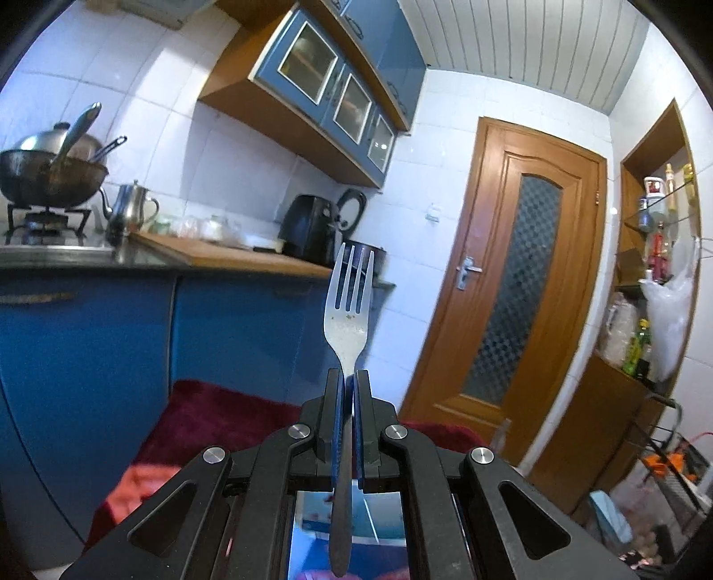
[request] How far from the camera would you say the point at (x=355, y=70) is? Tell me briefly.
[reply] It's 35.4 inches away.
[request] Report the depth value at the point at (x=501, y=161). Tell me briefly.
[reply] 48.3 inches or so.
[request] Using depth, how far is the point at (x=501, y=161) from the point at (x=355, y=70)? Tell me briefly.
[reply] Looks like 36.4 inches.
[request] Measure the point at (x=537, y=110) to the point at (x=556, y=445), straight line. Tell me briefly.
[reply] Roughly 77.0 inches in a straight line.
